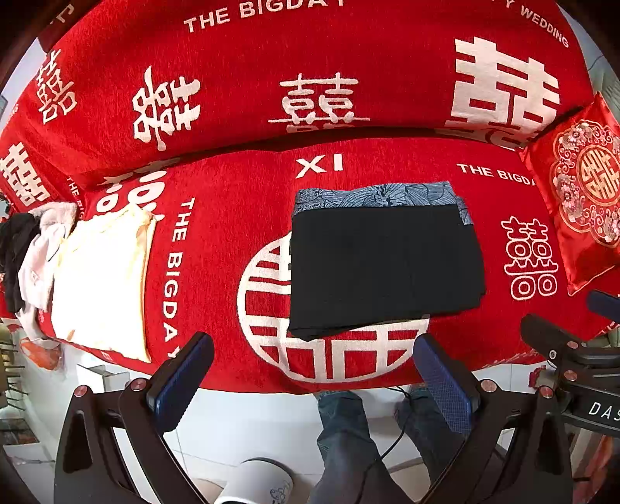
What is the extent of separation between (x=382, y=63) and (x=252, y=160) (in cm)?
34.6

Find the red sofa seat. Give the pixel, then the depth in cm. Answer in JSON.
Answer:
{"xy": [232, 240], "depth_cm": 42.0}

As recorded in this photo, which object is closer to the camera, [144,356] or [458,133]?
[144,356]

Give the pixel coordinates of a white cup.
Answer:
[255,480]

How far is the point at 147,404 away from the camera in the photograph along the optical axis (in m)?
0.060

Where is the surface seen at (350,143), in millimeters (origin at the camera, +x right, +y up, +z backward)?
(81, 263, -470)

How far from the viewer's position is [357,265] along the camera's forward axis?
1.022 feet

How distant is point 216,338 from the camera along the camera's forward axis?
0.376m

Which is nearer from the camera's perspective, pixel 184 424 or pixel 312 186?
pixel 312 186

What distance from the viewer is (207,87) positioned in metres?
0.351

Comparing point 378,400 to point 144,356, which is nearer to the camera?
point 144,356

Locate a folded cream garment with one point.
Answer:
(100,283)

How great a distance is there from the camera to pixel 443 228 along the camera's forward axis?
0.305m

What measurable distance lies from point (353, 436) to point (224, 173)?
628 millimetres

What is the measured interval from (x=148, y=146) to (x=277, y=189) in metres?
0.343

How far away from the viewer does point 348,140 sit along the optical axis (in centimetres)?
47.4

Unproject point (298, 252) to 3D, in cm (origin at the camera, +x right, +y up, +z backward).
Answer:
(-2.1, 1.6, -33.0)

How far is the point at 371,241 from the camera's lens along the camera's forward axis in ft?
1.036

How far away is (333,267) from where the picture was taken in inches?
12.44

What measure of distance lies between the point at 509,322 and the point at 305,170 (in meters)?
0.508
